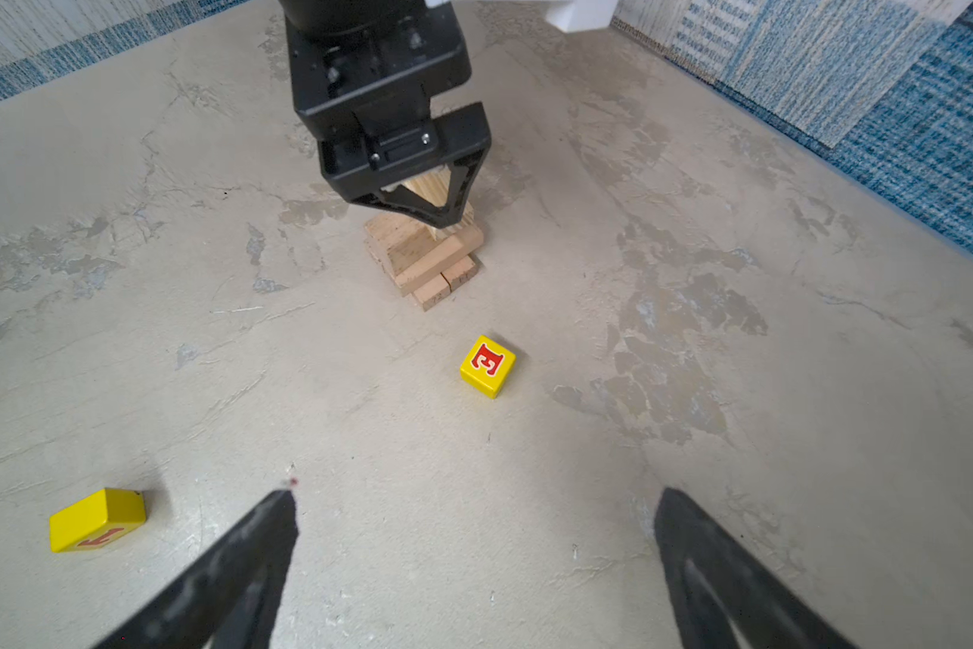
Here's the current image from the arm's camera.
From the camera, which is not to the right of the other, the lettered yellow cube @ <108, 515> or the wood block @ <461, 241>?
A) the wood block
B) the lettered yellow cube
B
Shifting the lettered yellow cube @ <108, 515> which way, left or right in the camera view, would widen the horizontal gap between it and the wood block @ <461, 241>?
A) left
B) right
A
